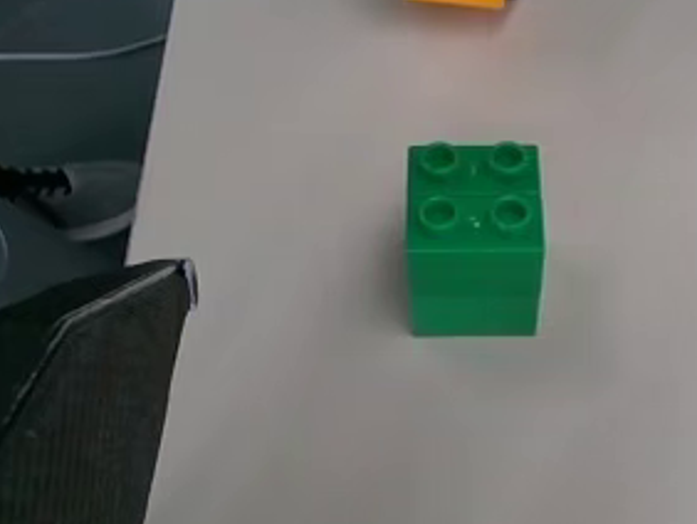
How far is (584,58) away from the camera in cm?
28.5

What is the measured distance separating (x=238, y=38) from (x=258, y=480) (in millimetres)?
146

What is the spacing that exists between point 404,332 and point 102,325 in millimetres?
160

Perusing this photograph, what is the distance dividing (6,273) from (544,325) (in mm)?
265

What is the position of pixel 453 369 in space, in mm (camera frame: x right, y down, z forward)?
(25, 26, 232)

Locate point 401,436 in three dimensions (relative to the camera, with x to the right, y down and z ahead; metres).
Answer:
(0.013, 0.040, 0.223)

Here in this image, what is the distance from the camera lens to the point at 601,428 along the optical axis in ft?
0.715

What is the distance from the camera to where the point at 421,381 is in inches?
9.08

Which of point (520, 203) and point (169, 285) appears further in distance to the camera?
point (520, 203)

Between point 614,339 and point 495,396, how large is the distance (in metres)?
0.033

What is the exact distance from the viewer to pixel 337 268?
0.828 feet

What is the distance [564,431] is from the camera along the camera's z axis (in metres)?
0.219

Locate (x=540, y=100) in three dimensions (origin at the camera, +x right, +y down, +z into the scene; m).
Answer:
(0.055, -0.047, 0.277)

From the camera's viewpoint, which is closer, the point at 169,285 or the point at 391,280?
the point at 169,285

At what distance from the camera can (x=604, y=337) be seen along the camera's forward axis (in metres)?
0.232

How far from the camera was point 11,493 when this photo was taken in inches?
2.61

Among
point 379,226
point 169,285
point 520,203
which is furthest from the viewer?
point 379,226

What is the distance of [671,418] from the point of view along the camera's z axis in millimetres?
217

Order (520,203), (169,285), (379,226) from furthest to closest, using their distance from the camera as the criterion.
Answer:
(379,226), (520,203), (169,285)

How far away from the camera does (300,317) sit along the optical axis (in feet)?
0.804

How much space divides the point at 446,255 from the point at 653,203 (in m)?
0.074

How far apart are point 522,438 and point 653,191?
3.17 inches
